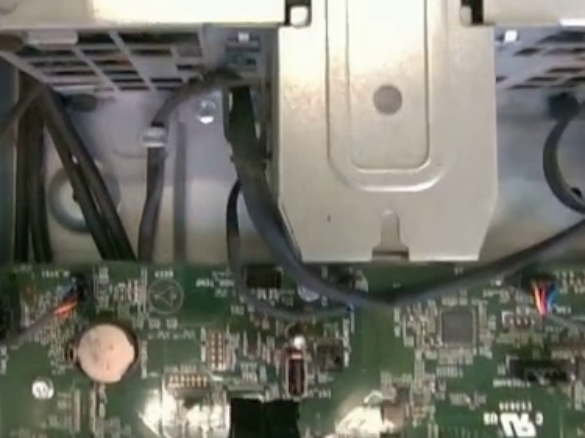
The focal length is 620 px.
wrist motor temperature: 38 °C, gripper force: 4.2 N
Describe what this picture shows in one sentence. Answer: The inside of an electronic device is shown, with a green circuit board along the bottom, black cables running across it, and a silver metal bracket in front of a metal chassis.
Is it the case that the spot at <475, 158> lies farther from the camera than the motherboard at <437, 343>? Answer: nope
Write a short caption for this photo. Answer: Circuit board and cables inside a metal chassis
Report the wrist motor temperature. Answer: The wrist motor temperature is 38 °C.
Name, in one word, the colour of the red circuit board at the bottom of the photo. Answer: Green
